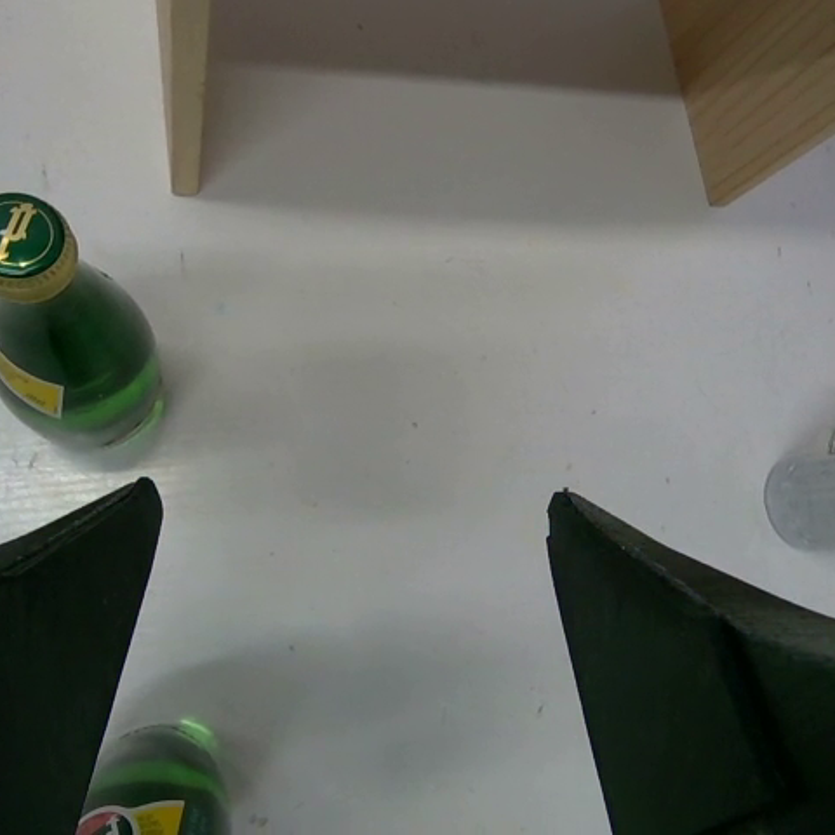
Prompt: Does the direction the gripper faces take it within 5 centimetres of the green bottle at x=70, y=348? (Y/N)
Response: N.

Prompt: Measured only along the gripper's pointing direction, how far away from the fingertips is the cap? No need to be exact. Spell it out.
Response: Seven centimetres.

Prompt: Looking at this frame, should the TCP go left to align with the cap? (Y/N)
Response: Y.

